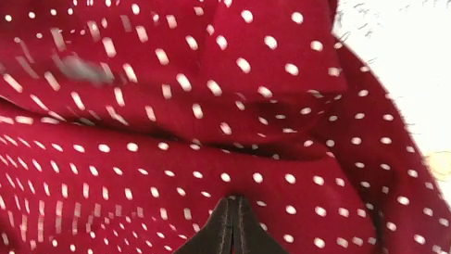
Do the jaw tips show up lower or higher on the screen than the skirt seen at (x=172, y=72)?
lower
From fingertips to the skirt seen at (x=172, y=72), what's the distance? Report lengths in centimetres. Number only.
7.1
